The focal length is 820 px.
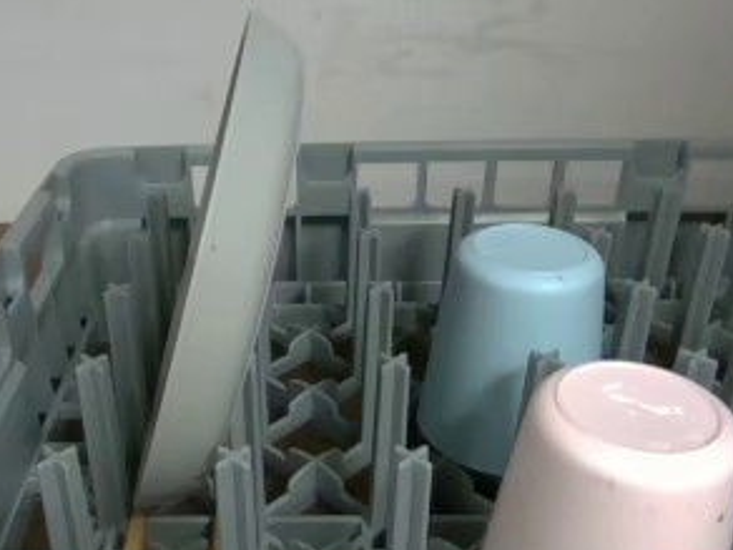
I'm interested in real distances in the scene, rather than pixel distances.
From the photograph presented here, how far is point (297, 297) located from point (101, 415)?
220 millimetres

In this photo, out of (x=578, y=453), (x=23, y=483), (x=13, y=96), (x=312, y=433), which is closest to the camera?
(x=578, y=453)

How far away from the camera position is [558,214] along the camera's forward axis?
480 mm

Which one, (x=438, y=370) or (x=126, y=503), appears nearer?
(x=126, y=503)

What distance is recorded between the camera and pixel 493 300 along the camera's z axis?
0.31m

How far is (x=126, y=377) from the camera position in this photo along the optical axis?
13.34 inches

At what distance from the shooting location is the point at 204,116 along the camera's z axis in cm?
59.1

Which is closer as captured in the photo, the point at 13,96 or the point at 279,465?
the point at 279,465

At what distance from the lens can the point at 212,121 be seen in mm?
593

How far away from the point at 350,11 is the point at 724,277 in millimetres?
292

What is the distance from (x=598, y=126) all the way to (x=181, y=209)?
1.035 ft

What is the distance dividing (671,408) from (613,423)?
0.02m

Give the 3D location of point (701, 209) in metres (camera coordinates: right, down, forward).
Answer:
(0.197, -0.038, 0.511)

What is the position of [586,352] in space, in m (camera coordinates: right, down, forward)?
(0.083, 0.030, 0.322)

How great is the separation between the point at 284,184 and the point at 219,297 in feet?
0.12

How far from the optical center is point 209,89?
0.58 m

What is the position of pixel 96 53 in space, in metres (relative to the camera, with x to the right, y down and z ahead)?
(-0.192, -0.157, 0.566)

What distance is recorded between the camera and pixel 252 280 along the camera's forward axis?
0.22m

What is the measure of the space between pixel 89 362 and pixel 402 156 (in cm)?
25.3

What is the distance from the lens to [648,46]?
59.2cm

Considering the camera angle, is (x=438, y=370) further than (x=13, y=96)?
No

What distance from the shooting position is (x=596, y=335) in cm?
32.5

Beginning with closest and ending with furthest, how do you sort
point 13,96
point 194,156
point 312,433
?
point 312,433 → point 194,156 → point 13,96
